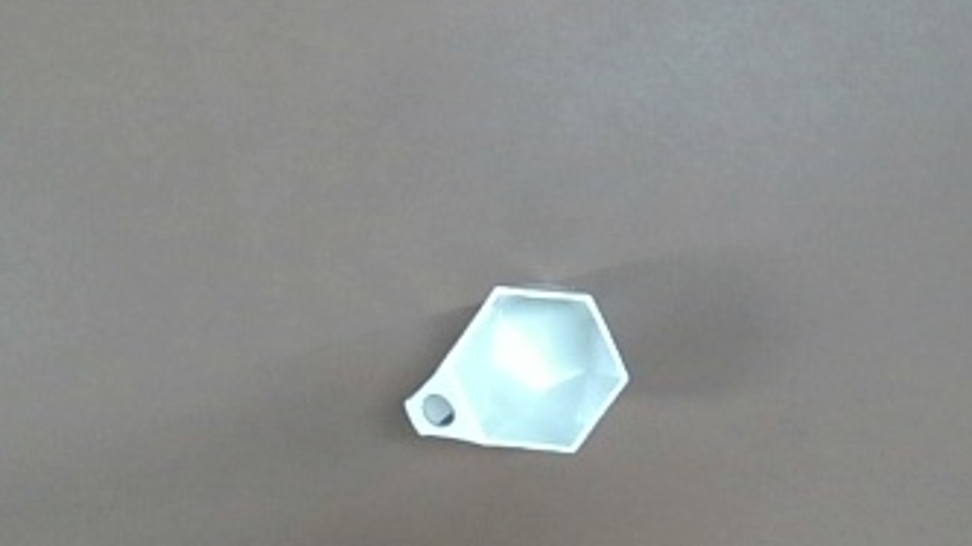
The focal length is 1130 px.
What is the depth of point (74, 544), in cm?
66.4
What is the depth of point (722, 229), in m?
0.617
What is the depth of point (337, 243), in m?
0.628
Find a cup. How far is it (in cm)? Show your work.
Position in the image: (535, 375)
Opposite edges: (478, 445), (591, 297)
Apparent size = √((591 − 478)² + (445 − 297)²) = 186 px
Actual size ≈ 10.0 cm
Depth = focal length × actual size ÷ apparent size = 1130 × 10.0 ÷ 186 = 60.8 cm
